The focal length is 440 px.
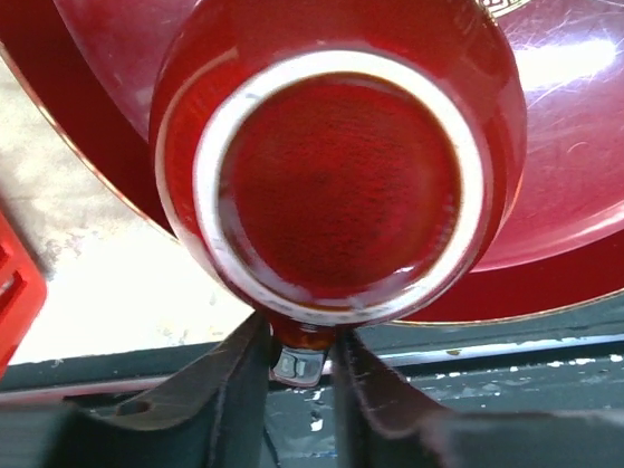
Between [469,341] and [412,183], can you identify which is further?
[469,341]

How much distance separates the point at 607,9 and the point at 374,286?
12.4 centimetres

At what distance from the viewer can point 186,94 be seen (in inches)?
3.64

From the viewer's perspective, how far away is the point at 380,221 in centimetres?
9.8

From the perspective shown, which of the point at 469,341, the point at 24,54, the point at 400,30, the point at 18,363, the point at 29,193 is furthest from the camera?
the point at 18,363

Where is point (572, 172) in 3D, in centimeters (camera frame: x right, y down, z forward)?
(10.3, -2.4, 16.9)

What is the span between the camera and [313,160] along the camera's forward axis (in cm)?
9.4

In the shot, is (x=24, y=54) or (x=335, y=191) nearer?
(x=335, y=191)

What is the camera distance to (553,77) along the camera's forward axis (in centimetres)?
15.2

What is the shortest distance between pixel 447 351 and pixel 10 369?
10.14 inches

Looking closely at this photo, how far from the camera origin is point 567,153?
0.543 feet

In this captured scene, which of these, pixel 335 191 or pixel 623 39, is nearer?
pixel 335 191

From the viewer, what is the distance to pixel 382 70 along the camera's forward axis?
0.278ft

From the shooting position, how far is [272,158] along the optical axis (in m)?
0.094

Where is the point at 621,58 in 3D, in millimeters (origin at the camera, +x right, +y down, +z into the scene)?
(107, -60, 148)

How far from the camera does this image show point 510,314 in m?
0.181

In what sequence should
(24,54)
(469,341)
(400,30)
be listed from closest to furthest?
(400,30)
(24,54)
(469,341)

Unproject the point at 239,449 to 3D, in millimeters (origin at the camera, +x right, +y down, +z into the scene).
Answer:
(-15, 44, 87)

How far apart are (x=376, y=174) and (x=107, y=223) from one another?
0.151m

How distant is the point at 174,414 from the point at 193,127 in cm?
5.7

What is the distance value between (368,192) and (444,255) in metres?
0.024

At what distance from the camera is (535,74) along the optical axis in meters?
0.152

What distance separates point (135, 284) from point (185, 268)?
0.096 ft
